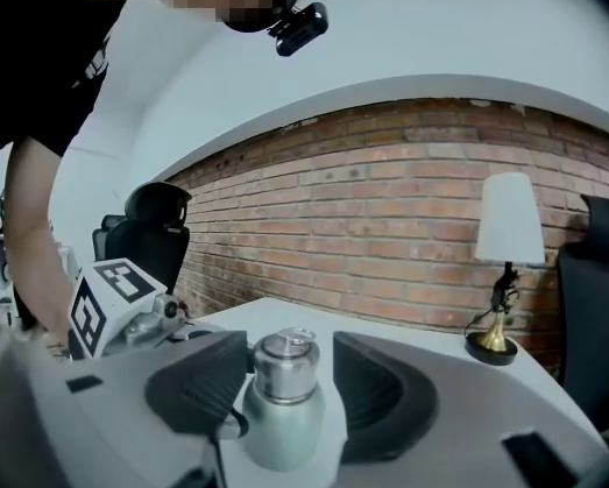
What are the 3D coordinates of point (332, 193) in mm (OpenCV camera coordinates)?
(94, -166, 577)

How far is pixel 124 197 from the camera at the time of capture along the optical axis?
148.1 cm

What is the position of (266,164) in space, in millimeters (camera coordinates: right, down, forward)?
(-161, -344, 711)

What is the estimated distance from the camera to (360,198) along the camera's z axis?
1.765ft

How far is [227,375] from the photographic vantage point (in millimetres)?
87

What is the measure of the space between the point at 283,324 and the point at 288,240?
1.001 feet

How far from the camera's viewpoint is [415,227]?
0.463 m

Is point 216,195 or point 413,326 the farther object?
point 216,195

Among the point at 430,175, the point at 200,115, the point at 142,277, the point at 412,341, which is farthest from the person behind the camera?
the point at 200,115

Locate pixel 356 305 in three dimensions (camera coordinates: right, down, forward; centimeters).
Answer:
(16.6, 19.1, 52.9)

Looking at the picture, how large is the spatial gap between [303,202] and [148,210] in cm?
57.2

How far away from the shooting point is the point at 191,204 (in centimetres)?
99.9

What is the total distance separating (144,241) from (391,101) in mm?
996

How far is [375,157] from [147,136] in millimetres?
2229

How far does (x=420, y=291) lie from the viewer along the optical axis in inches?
17.66

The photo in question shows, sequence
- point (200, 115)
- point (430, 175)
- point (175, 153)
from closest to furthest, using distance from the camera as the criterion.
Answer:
point (430, 175), point (200, 115), point (175, 153)

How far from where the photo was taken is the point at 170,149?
0.912 meters

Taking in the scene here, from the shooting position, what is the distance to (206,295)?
89.8 cm

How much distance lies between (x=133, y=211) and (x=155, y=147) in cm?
118.5

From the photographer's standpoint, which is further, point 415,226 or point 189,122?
point 189,122

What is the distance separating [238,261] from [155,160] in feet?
3.949

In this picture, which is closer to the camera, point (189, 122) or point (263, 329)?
point (263, 329)

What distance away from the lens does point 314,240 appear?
1.974ft
